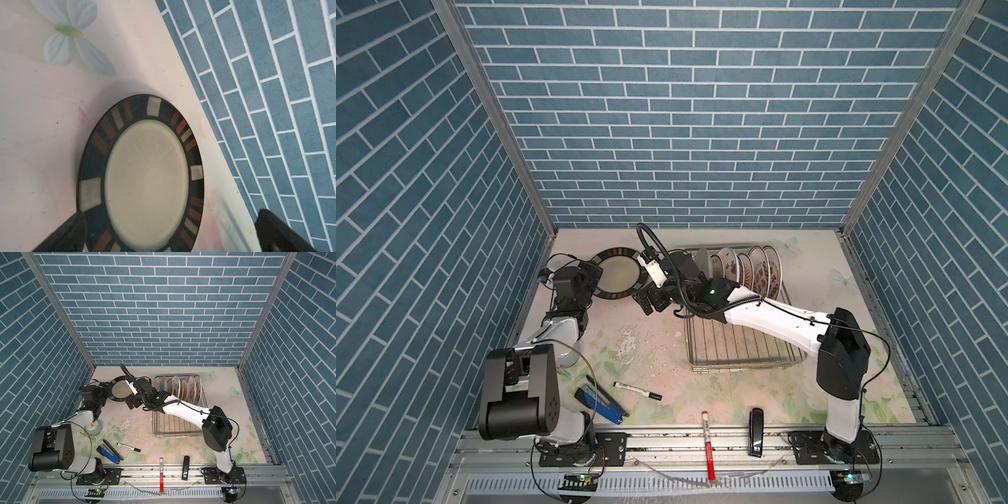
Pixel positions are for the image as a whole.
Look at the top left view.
How much more must the gripper move forward for its fingers to be level with the dark-rimmed plate at 146,181?

Close to 0.116 m.

In the left-right direction, how far is the dark-rimmed plate at 146,181 from the fingers?

0.031 m left.

